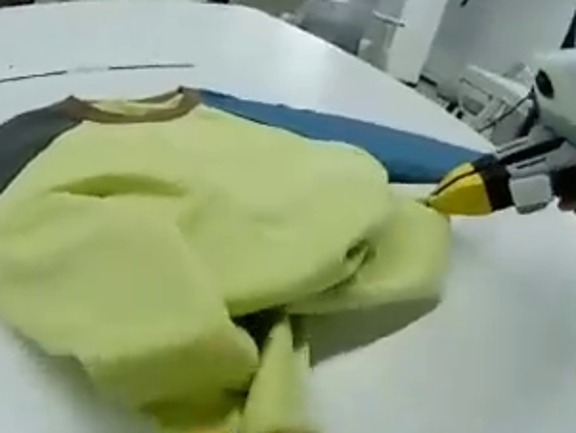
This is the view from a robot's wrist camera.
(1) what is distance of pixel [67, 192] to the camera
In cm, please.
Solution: approx. 21.8 centimetres
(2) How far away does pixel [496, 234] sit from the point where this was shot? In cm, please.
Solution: approx. 36.1 centimetres
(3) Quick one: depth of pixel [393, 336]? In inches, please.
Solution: approx. 8.6 inches
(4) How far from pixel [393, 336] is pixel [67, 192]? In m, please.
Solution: approx. 0.210 metres
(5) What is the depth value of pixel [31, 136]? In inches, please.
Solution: approx. 10.5 inches
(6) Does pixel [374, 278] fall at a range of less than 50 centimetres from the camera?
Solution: yes
